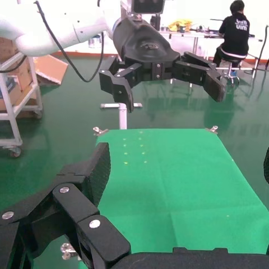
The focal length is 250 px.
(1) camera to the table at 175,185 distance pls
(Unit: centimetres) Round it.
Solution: about 89 centimetres
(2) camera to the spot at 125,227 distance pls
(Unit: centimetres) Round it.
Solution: about 75 centimetres
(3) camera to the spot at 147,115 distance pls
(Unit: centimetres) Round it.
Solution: about 308 centimetres
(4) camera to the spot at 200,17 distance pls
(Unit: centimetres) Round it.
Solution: about 405 centimetres
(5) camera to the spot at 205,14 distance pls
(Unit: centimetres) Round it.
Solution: about 403 centimetres
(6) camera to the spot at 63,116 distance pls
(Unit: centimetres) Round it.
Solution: about 280 centimetres
